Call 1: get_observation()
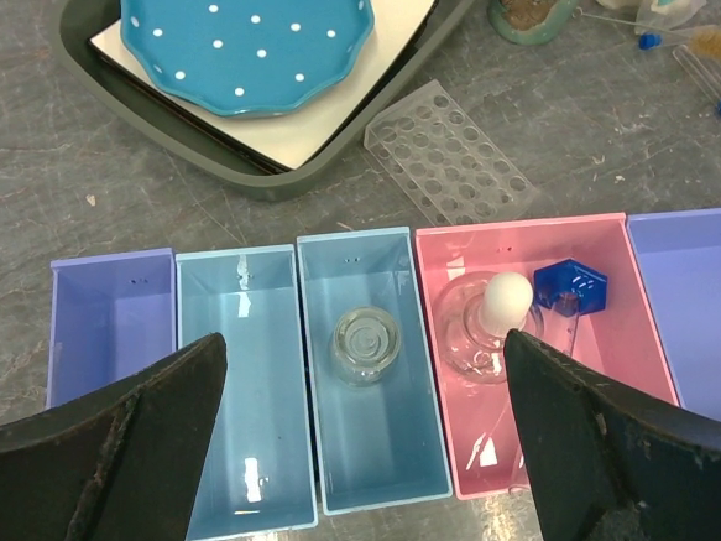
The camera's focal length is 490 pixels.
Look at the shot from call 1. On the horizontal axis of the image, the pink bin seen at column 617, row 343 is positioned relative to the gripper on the right.
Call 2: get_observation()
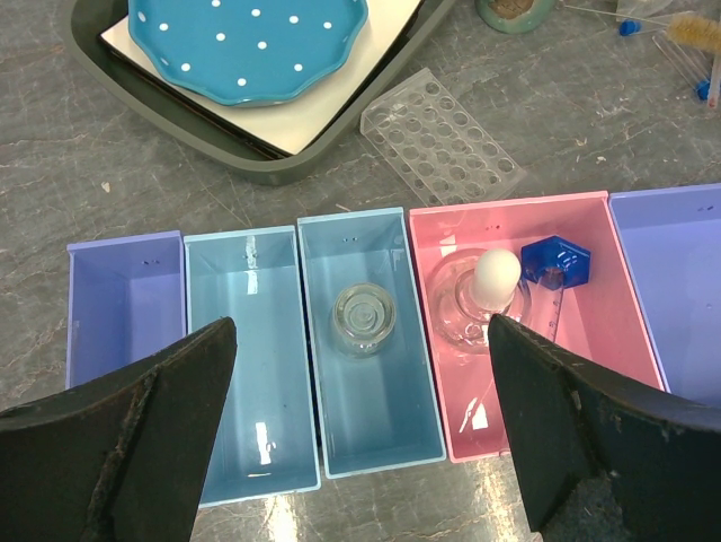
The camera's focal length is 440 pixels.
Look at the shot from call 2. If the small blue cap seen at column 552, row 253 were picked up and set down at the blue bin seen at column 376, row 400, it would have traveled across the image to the left.
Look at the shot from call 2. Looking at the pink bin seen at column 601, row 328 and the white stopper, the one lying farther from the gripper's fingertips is the pink bin.
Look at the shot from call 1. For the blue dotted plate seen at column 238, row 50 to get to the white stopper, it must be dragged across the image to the right.
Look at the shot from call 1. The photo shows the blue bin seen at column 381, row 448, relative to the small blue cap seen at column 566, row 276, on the left.
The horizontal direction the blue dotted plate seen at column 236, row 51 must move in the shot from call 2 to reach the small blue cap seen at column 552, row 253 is right.
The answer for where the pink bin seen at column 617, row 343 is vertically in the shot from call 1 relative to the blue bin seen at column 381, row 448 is up.
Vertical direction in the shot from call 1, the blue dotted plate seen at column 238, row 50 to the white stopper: down.
